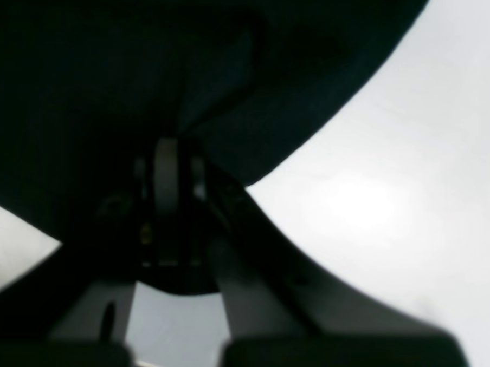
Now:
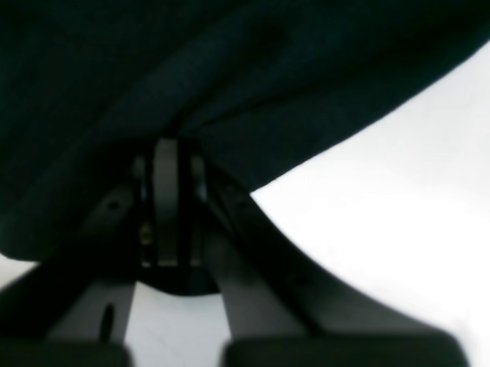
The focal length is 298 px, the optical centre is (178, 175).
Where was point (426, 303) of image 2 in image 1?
[338, 224]
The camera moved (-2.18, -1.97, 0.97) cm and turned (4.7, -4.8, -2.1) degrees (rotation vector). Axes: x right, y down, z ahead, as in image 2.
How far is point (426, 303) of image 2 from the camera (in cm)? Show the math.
Match in image 1: (338, 224)
Lens distortion: small
With the camera's turn undone = (338, 224) rotated by (-4.7, 4.8, 2.1) degrees = (373, 259)
Disparity in x = 373 - 426 = -53 px
Pixels from centre = 373 - 178 = 195 px
Depth = (focal length · move right - pixels from centre · move ahead) / disparity = (298 · (-2.18) - 195 · 0.97) / (-53) = (-649.64 - 189.15) / (-53) = -838.79 / (-53) = 15.8 cm
